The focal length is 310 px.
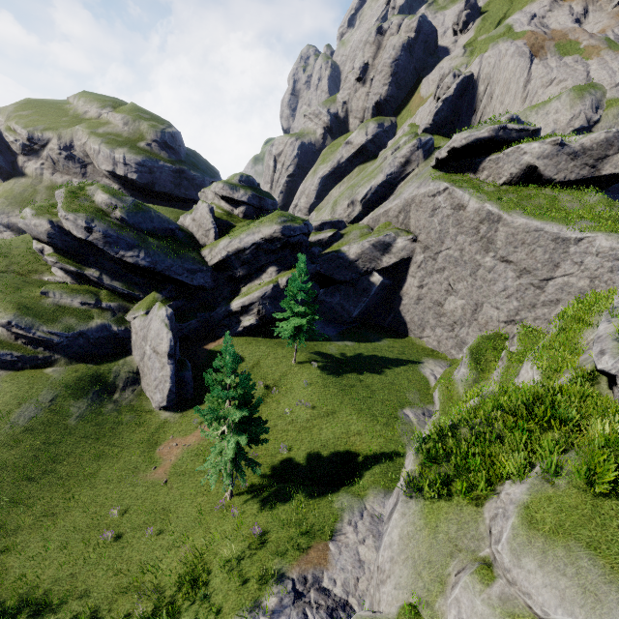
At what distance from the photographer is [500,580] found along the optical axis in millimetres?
7562

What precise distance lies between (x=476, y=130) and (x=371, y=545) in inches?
1449

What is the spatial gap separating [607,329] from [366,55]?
75046 millimetres

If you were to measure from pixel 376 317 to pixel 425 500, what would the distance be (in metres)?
32.5

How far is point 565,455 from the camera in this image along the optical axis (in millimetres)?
9086

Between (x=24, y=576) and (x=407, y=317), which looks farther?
(x=407, y=317)

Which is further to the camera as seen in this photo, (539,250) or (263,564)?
(539,250)

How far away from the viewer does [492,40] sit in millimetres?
50812

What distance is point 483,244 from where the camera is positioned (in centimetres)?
2880

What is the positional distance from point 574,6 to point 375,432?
249ft

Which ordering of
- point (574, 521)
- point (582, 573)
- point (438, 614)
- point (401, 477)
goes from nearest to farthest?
point (582, 573) < point (574, 521) < point (438, 614) < point (401, 477)

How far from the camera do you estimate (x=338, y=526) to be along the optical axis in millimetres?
15367

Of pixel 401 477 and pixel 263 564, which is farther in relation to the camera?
pixel 263 564

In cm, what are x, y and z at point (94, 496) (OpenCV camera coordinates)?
(-1421, 1236, 2044)

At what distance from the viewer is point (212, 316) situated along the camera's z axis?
35719 millimetres

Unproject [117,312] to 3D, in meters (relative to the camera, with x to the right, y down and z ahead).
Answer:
(-19.57, 0.35, 31.55)

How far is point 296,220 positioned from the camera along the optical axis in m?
32.9

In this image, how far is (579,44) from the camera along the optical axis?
4500cm

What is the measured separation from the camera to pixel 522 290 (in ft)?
85.8

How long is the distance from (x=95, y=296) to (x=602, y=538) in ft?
124

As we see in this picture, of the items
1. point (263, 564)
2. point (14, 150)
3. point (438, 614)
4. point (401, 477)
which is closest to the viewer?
point (438, 614)

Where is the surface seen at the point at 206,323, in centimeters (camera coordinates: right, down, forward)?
(-1198, 163, 3600)

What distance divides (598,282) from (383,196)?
3054 centimetres
